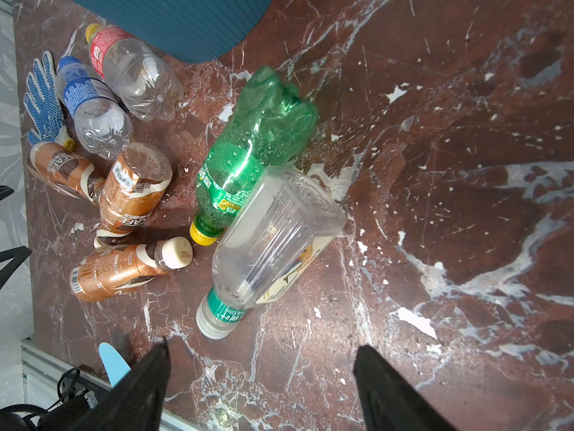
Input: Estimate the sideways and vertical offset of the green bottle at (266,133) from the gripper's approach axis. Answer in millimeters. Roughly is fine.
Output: 8 right; 60 up
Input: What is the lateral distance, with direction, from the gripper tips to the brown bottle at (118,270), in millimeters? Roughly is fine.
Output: 157 left
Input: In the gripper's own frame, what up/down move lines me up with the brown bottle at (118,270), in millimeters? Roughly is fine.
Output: 87 down
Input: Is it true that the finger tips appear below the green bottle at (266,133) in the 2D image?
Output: yes
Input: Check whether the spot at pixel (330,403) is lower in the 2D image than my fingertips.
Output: yes
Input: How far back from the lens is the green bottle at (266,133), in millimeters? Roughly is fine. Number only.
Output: 169
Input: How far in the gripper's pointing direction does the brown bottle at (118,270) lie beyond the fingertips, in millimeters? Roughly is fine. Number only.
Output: 162
